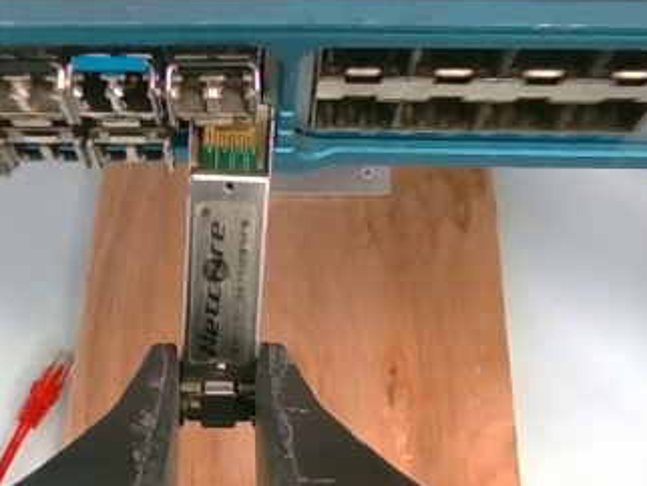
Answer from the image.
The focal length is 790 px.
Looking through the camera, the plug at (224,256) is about 5.4 inches away.
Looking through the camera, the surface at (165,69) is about 4.6 inches away.
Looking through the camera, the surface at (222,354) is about 5.6 inches away.
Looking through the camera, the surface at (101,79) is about 4.5 inches away.
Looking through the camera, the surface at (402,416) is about 15.2 inches away.
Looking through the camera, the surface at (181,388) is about 5.4 inches away.
